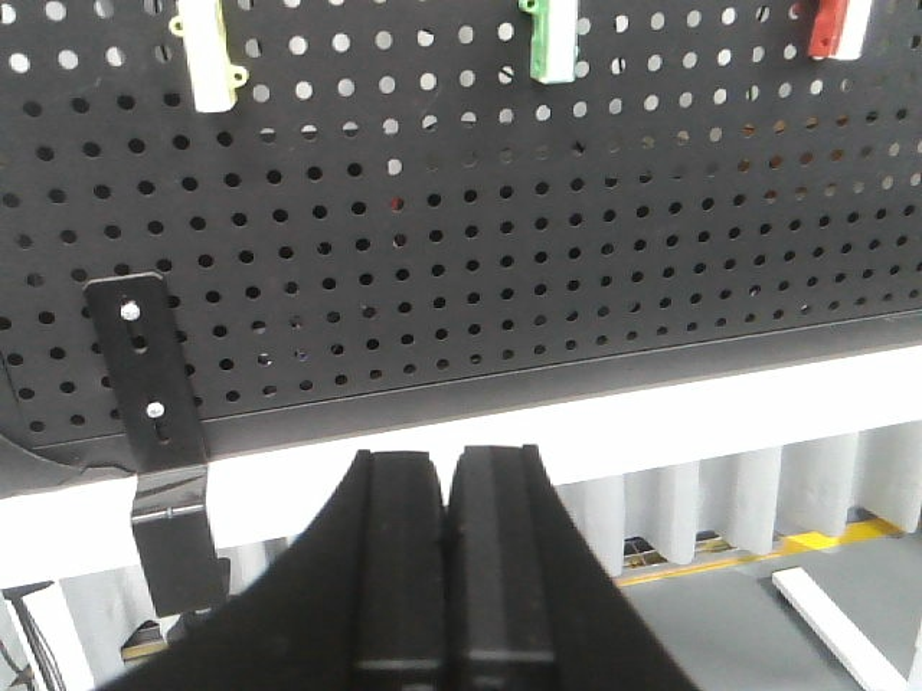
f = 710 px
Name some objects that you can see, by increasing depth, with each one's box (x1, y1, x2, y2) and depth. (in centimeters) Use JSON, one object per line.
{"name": "yellow and white clip", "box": [169, 0, 249, 112], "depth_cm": 24.9}
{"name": "green and white clip", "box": [519, 0, 579, 85], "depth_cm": 26.2}
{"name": "black metal bracket", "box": [85, 274, 226, 616], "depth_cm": 29.1}
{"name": "black perforated metal panel", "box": [0, 0, 922, 446], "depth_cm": 29.3}
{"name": "white metal bar", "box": [0, 347, 922, 587], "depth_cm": 31.3}
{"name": "white metal bar", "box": [772, 567, 906, 691], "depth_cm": 114.6}
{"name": "white metal bar", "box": [558, 477, 627, 577], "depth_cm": 129.0}
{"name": "white metal bar", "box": [644, 462, 699, 564], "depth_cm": 131.7}
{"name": "white corrugated panel", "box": [559, 423, 922, 576], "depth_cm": 135.2}
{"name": "white metal bar", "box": [715, 448, 782, 554], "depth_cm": 137.1}
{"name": "white metal bar", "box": [778, 433, 859, 537], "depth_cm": 139.4}
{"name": "white metal bar", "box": [856, 423, 922, 533], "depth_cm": 142.0}

